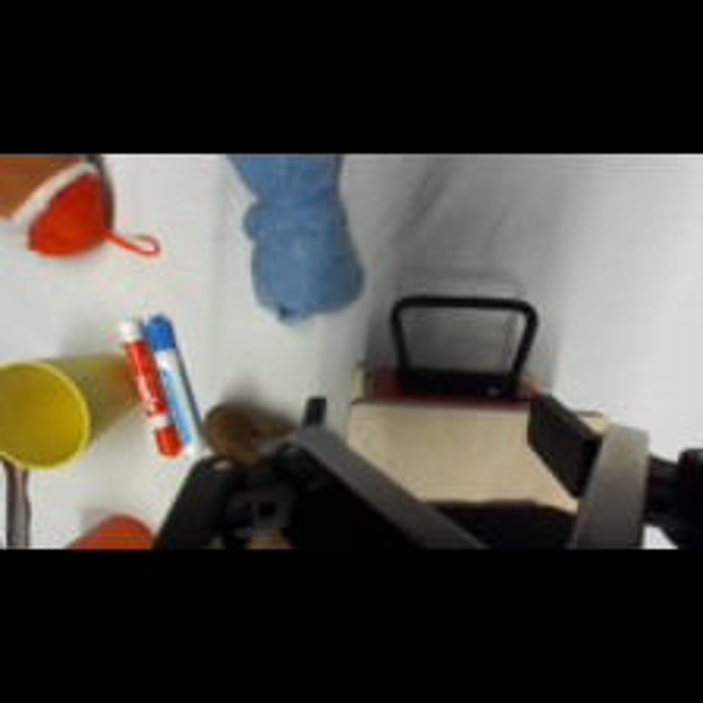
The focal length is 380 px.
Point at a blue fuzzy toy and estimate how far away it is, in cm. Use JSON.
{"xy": [305, 265], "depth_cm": 26.2}
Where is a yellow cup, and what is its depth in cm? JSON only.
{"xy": [51, 412], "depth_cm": 30.8}
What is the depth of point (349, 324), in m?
0.319
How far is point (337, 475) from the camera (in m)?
0.089
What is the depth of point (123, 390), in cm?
30.8
